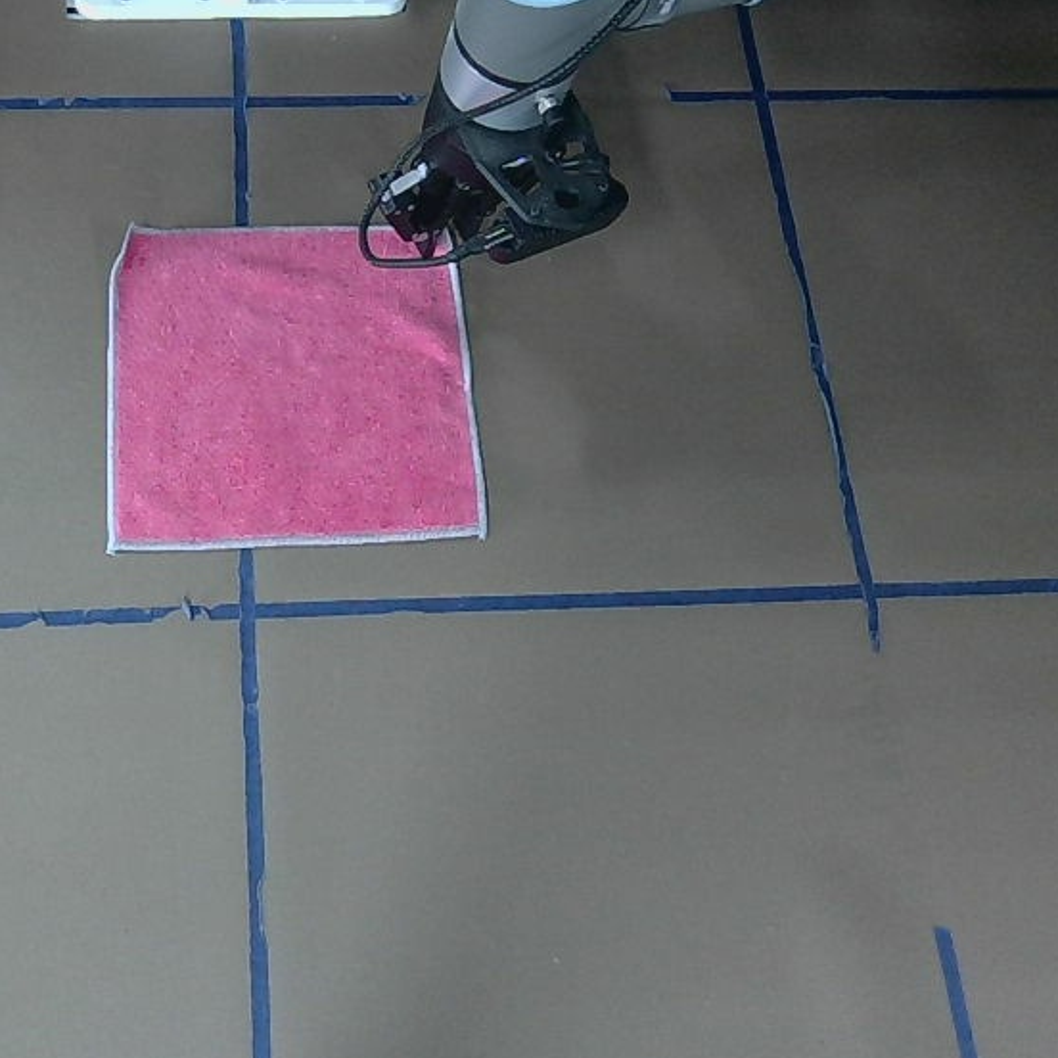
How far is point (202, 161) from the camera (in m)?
0.97
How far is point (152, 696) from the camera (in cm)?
81.1
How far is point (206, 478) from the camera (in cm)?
87.3
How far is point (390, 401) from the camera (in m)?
0.90
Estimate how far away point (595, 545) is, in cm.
86.3
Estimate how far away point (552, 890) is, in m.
0.77
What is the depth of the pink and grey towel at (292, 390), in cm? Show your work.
Actual size ≈ 24.9 cm
Edge pixels: (108, 390), (476, 390)
Apparent size = 476 − 108 = 368 px
Focal length ≈ 1320 px
Distance = focal length × actual size / apparent size = 1320 × 24.9 / 368 = 89.3 cm
